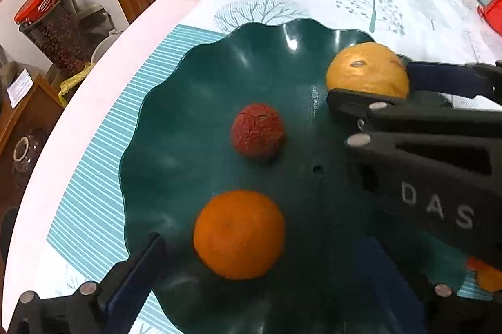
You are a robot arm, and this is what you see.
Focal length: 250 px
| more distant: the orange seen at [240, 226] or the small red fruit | The small red fruit |
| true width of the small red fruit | 30 millimeters |
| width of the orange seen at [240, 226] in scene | 43 millimeters |
